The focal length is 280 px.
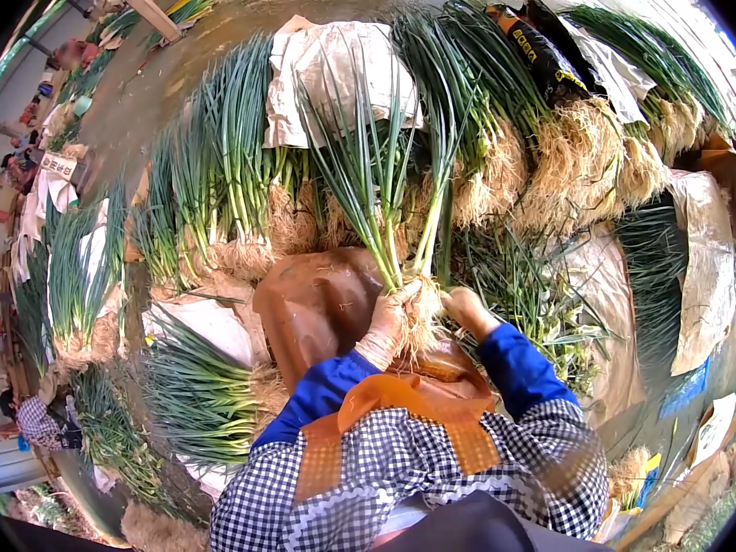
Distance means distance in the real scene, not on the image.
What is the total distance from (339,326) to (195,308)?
26.28 inches

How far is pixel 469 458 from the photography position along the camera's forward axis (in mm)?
222

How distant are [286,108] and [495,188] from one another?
1.611 feet

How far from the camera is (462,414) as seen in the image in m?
0.301

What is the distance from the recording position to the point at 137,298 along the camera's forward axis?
109.9 cm

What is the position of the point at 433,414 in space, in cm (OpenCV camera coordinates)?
(8.2, 17.1, 31.4)

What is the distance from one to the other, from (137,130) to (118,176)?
14.05 inches

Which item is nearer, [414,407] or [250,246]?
[414,407]

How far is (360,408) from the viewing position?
326 mm

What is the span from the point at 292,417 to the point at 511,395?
0.365m

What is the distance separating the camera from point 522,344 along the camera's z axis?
17.25 inches

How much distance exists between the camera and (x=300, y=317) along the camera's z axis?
50.2cm

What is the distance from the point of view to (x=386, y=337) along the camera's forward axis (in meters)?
0.432

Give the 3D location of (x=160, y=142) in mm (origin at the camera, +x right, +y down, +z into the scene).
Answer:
(-1049, -682, 1017)

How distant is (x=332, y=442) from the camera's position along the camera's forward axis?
268 mm

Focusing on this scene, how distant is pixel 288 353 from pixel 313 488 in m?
0.318

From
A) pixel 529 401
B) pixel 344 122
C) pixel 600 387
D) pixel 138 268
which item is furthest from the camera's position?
pixel 138 268

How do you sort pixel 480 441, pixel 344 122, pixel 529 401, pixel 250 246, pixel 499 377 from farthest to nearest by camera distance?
pixel 250 246 > pixel 344 122 > pixel 499 377 > pixel 529 401 > pixel 480 441

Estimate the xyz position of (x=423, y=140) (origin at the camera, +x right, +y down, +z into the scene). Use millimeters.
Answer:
(123, -303, 570)

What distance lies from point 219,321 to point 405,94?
0.903 meters

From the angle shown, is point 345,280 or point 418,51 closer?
point 345,280

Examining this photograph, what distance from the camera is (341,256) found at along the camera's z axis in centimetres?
55.0

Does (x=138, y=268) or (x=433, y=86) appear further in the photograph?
(x=138, y=268)
